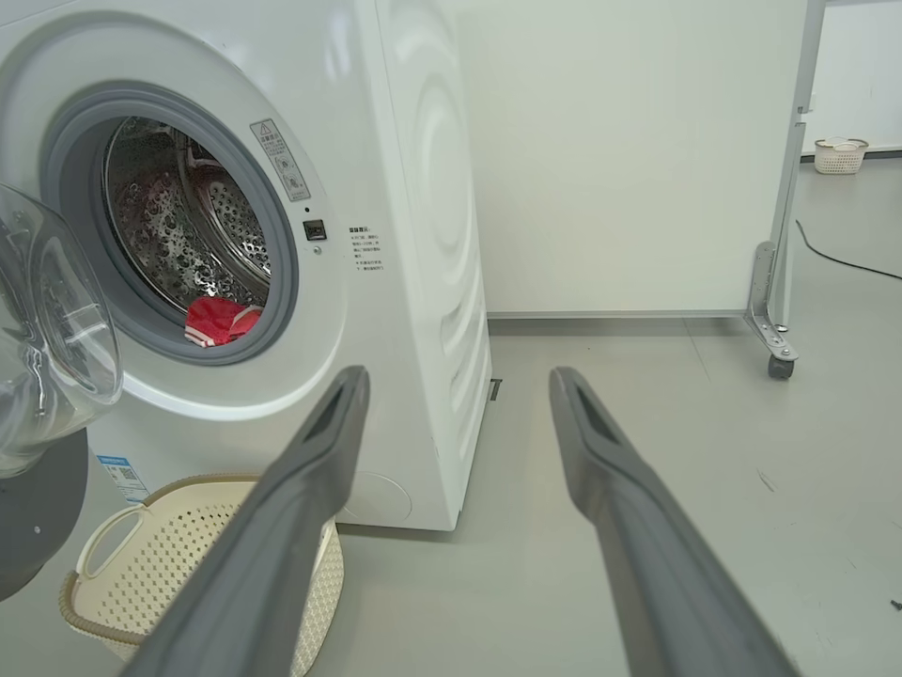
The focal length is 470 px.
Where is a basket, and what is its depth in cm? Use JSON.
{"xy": [839, 151], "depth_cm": 209.1}
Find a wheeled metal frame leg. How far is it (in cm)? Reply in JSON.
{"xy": [781, 363], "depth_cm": 88.6}
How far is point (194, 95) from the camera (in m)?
0.434
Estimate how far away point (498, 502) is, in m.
0.739
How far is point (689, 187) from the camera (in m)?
0.893
